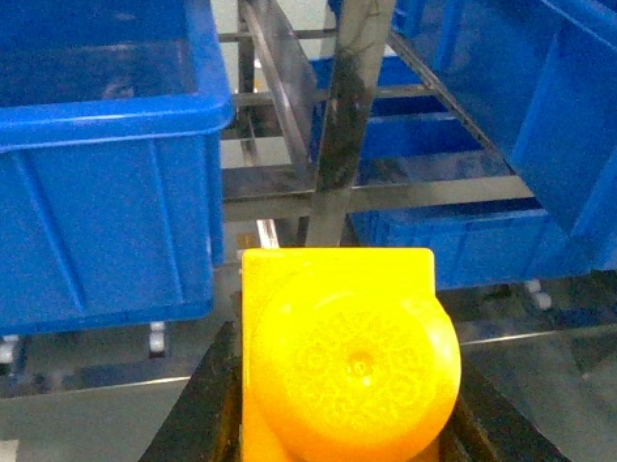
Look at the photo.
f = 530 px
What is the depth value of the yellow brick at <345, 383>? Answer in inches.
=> 2.6
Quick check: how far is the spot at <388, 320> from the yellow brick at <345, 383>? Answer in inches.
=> 0.4
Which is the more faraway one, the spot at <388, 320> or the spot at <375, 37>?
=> spot at <375, 37>
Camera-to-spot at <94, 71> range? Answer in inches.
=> 24.6
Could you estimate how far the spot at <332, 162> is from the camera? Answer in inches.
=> 18.4
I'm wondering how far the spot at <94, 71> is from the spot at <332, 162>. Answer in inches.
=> 13.6
